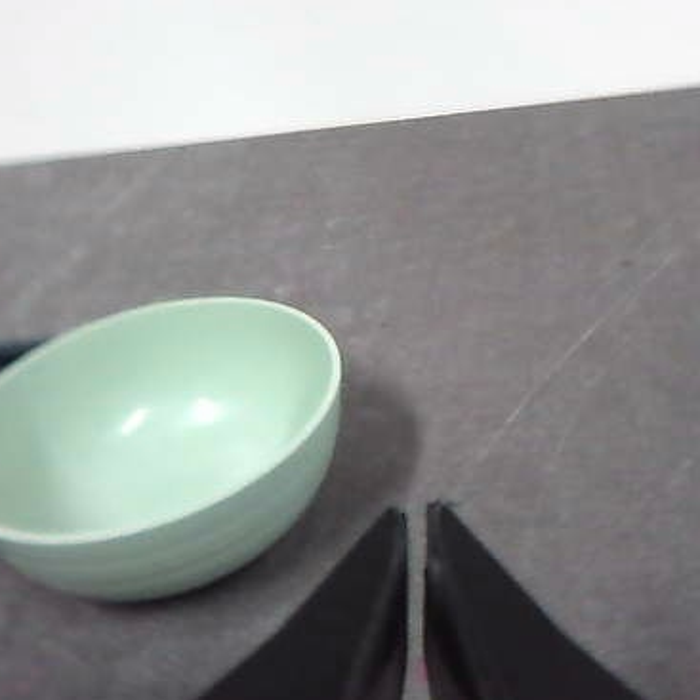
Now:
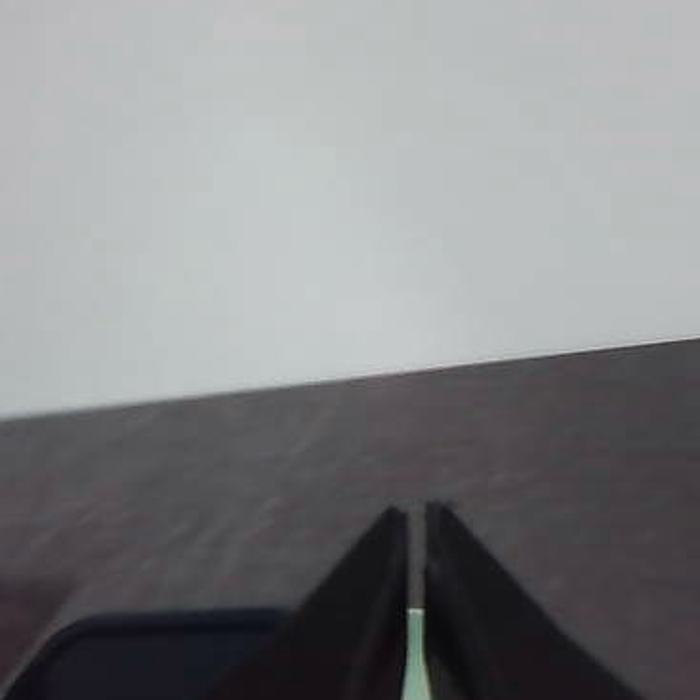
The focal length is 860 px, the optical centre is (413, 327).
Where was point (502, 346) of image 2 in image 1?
[344, 110]
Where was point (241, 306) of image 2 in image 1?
[43, 55]
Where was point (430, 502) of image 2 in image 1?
[255, 246]
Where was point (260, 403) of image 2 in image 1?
[71, 170]
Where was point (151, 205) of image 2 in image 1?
out of view
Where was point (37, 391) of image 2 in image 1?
out of view
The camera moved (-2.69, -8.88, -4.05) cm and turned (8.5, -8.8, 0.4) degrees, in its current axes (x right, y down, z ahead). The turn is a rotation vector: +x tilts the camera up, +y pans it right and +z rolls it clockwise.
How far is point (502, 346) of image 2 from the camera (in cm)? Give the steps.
Same point in image 1: (344, 110)
Lens distortion: small
Without the rotation = (344, 110) rotated by (-8.5, 8.8, -0.4) degrees = (476, 242)
Parallax in y = 242 − 346 = -104 px
Pixels from centre = 242 − 327 = -85 px
Depth = (focal length × move down − pixels from centre × move ahead) ÷ parallax = (860 × (-8.88) − (-85) × (-4.05)) ÷ (-104) = (-7636.8 − 344.25) ÷ (-104) = -7981.05 ÷ (-104) = 76.7 cm
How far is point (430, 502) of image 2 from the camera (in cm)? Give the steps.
Same point in image 1: (255, 246)
Lens distortion: small
Without the rotation = (255, 246) rotated by (-8.5, 8.8, -0.4) degrees = (389, 375)
Parallax in y = 375 − 502 = -127 px
Pixels from centre = 375 − 327 = 48 px
Depth = (focal length × move down − pixels from centre × move ahead) ÷ parallax = (860 × (-8.88) − 48 × (-4.05)) ÷ (-127) = (-7636.8 − (-194.4)) ÷ (-127) = -7442.4 ÷ (-127) = 58.6 cm
